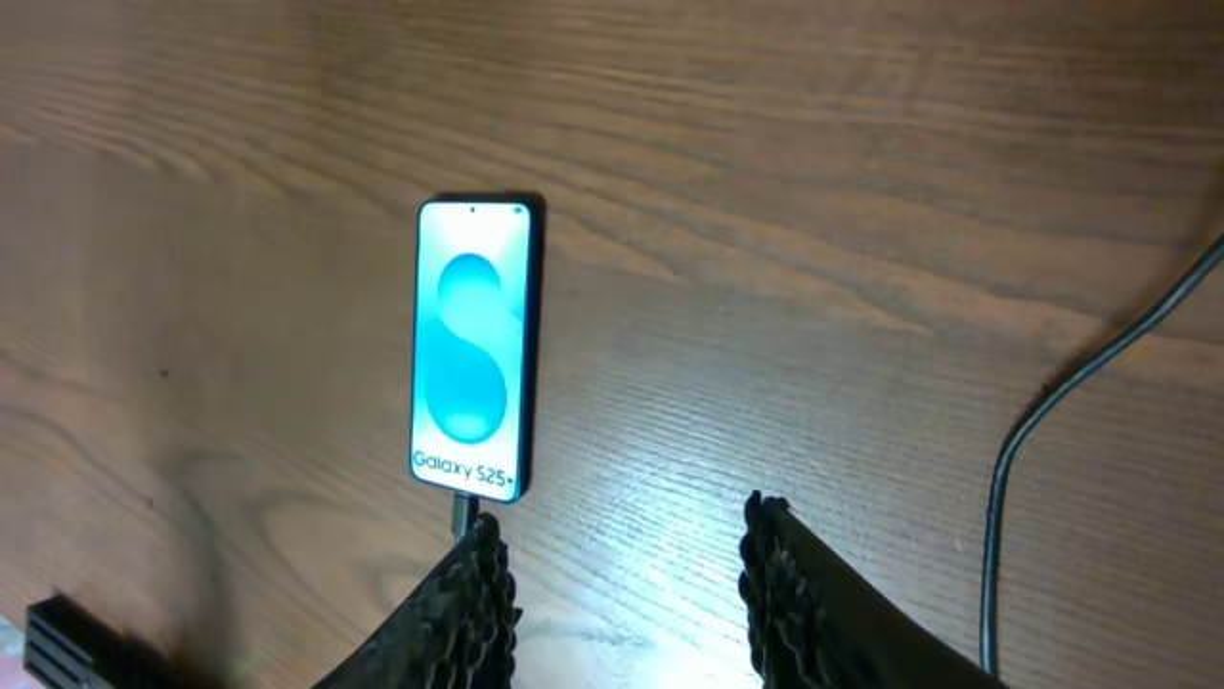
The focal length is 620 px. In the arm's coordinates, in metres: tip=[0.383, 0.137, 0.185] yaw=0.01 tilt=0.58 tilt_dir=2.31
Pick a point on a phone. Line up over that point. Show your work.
Phone: pixel (471, 374)
Spot straight below the gripper: (785, 419)
Offset right in the image ≈ -0.162 m
Offset up in the image ≈ 0.016 m
Image right, in the arm's axes = (cos(yaw), sin(yaw)) = (cos(0.01), sin(0.01)) = (1.000, 0.010)
Image up, in the arm's axes = (-sin(yaw), cos(yaw)) = (-0.010, 1.000)
Move = offset right · image right + offset up · image up = -0.162 · (1.000, 0.010) + 0.016 · (-0.010, 1.000) = (-0.162, 0.014) m
Goal = tip + move = (0.383, 0.137) + (-0.162, 0.014) = (0.221, 0.151) m
Length of the move = √((-0.162)² + 0.014²) = 0.163 m
Lined up before the move (within 0.02 m)? 0.163 ≥ 0.02, so no
